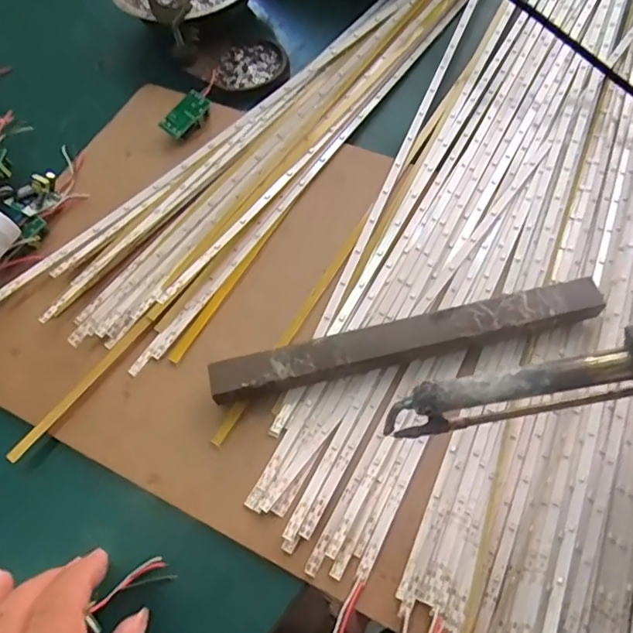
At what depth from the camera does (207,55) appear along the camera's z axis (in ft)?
1.439

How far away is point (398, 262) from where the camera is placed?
344mm

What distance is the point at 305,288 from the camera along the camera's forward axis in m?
0.345

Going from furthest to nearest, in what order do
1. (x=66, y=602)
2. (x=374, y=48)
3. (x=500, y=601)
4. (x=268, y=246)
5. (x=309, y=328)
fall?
(x=374, y=48) → (x=268, y=246) → (x=309, y=328) → (x=500, y=601) → (x=66, y=602)

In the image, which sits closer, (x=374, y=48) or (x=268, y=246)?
(x=268, y=246)

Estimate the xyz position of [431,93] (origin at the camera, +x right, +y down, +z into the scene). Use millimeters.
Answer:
(83, -162, 400)

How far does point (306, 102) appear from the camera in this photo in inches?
16.19

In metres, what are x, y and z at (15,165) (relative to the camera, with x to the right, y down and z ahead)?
(-0.220, -0.111, 0.403)

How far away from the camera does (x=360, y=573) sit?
0.871 feet

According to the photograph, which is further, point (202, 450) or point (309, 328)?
point (309, 328)

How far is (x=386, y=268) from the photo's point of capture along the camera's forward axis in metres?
0.342

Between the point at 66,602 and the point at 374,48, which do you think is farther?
the point at 374,48

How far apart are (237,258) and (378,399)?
12.9 cm

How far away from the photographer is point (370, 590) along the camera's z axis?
0.262 m

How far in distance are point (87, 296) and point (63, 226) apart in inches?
2.50

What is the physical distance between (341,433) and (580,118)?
0.269 meters

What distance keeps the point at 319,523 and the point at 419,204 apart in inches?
8.16

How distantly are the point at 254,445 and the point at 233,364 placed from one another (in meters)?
0.045

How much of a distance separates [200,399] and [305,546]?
0.098m

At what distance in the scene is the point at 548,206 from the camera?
13.84 inches

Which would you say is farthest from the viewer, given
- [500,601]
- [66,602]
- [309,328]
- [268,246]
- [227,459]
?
[268,246]

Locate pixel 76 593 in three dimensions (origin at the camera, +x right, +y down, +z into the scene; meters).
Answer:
(-0.096, 0.112, 0.222)

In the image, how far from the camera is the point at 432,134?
1.278ft
